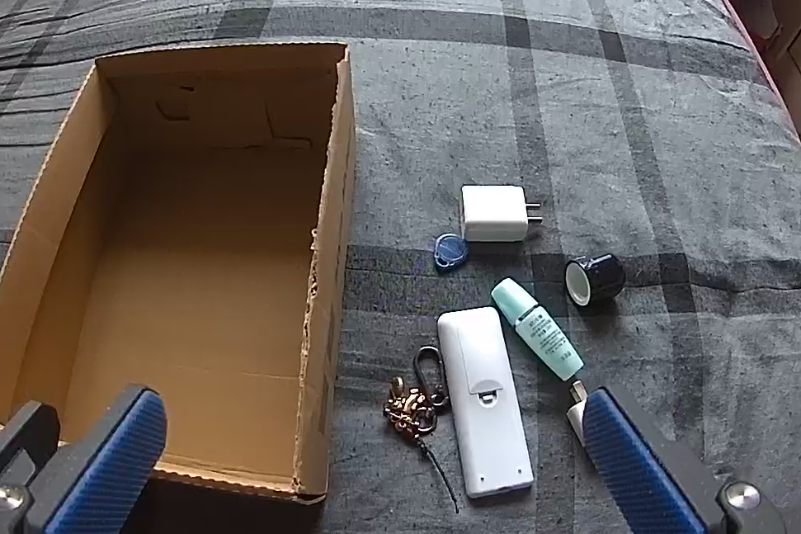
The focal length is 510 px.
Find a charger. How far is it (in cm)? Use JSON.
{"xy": [494, 213], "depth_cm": 39.1}
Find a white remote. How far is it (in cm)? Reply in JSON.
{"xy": [483, 399], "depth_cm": 33.2}
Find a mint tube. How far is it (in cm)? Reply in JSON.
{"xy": [537, 329], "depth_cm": 34.9}
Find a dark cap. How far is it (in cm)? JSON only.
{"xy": [595, 280], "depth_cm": 35.2}
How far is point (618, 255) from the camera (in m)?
0.39
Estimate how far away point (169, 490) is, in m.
0.31
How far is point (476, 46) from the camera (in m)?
0.51
